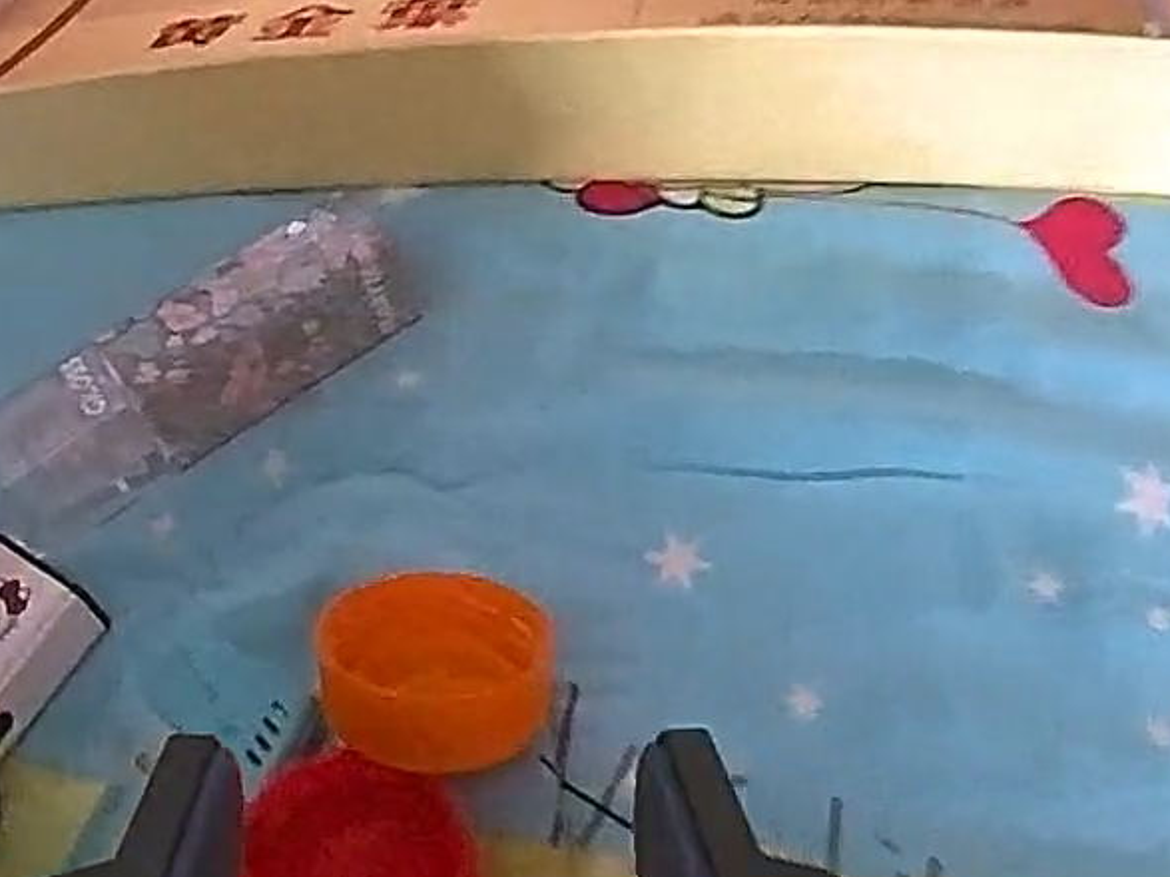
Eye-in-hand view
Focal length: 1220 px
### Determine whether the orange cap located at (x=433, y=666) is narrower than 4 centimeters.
yes

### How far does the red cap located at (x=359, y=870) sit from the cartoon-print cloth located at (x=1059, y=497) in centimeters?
11.0

